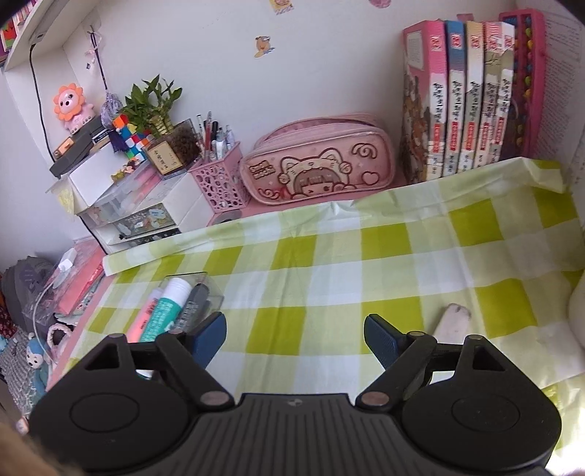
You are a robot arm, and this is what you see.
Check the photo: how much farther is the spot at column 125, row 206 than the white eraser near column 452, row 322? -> about 18.7 centimetres
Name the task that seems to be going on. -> Tidying stationery on a desk
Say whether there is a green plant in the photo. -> Yes, there is a small leafy green plant near the back left.
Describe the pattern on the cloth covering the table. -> The cloth has a checked pattern in yellow-green and white.
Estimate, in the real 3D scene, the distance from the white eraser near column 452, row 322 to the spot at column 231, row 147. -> about 40.5 centimetres
